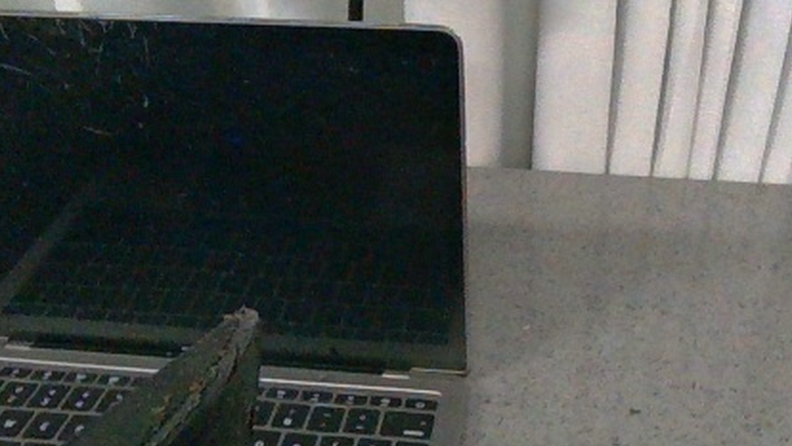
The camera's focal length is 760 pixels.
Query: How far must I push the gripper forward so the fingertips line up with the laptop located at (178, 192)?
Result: ~22.7cm
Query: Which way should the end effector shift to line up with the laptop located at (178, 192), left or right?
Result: left
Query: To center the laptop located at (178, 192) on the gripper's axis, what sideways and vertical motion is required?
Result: left by 16.1cm / down by 12.2cm
